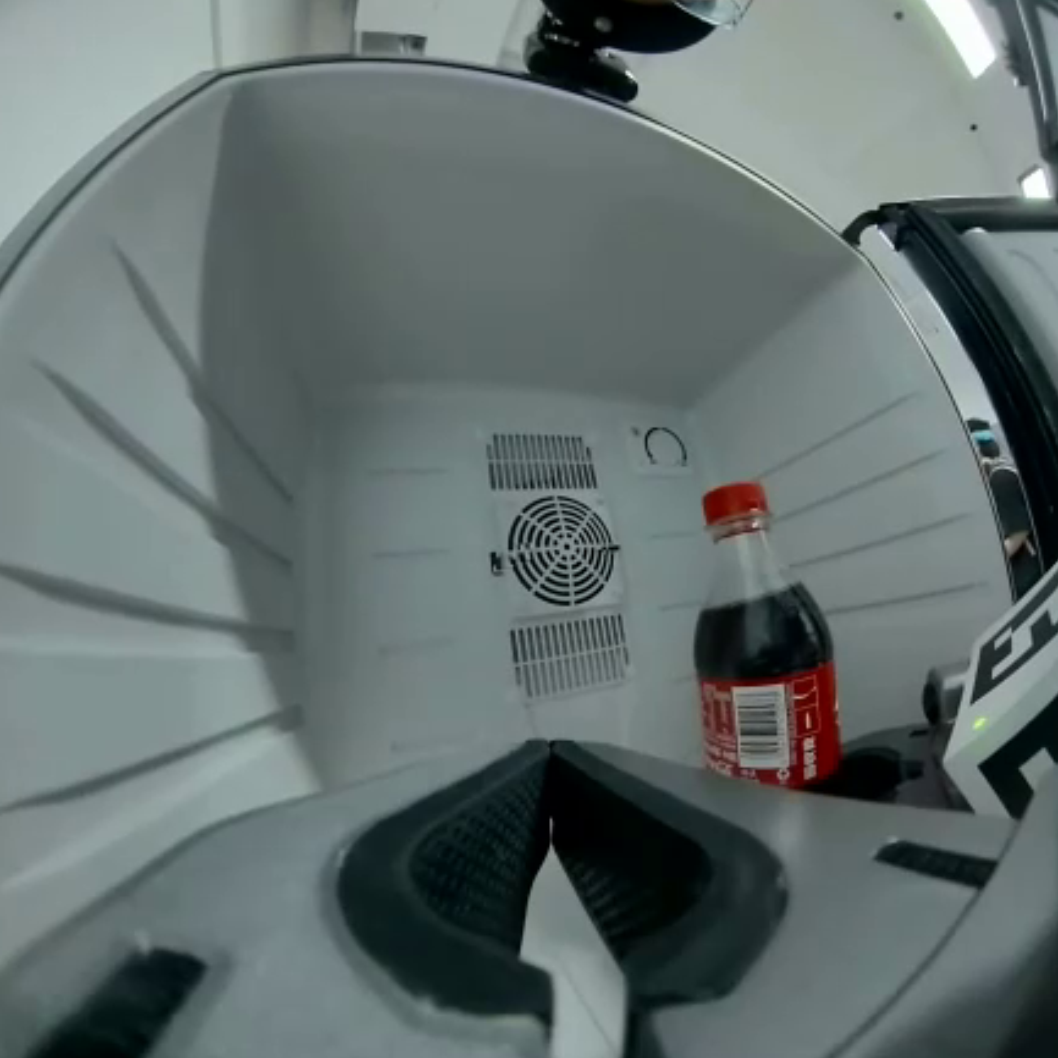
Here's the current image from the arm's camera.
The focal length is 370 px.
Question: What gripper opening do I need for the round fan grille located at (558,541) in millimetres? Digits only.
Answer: 82

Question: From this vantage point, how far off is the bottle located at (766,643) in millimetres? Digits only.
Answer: 133

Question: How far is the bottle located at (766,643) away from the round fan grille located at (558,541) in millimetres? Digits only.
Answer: 167

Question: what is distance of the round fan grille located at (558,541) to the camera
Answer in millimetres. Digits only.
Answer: 272

